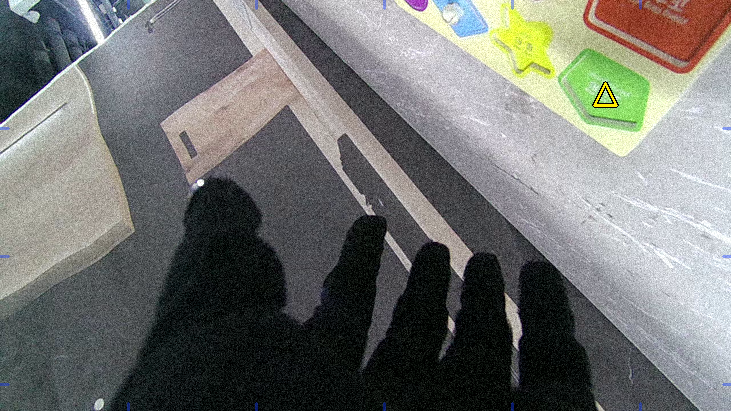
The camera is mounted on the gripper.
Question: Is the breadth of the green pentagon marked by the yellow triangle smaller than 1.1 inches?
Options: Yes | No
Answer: No

